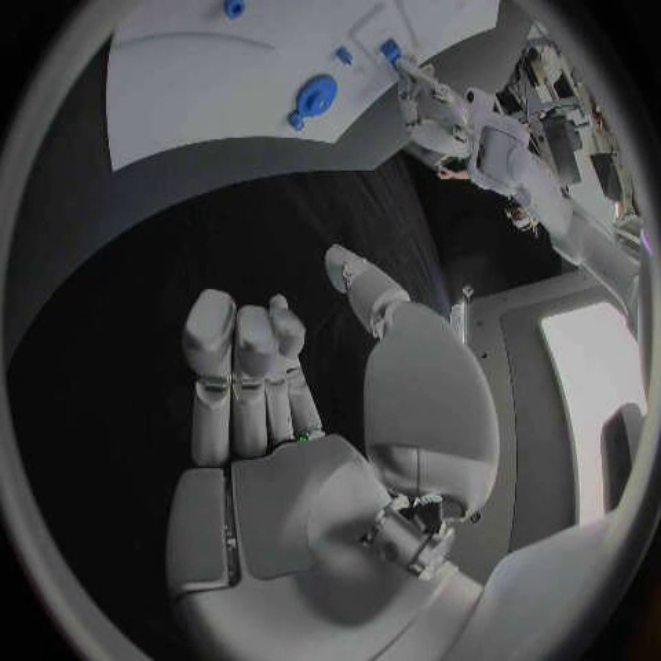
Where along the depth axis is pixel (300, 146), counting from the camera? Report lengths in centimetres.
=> about 29.0 centimetres
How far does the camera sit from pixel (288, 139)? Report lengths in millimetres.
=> about 248 millimetres
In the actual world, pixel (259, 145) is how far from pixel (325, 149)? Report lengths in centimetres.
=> about 19.9 centimetres
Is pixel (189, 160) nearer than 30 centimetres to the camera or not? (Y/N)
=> Y
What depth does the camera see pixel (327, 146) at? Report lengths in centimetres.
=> about 34.5 centimetres
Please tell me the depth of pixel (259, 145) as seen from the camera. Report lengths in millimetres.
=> about 221 millimetres
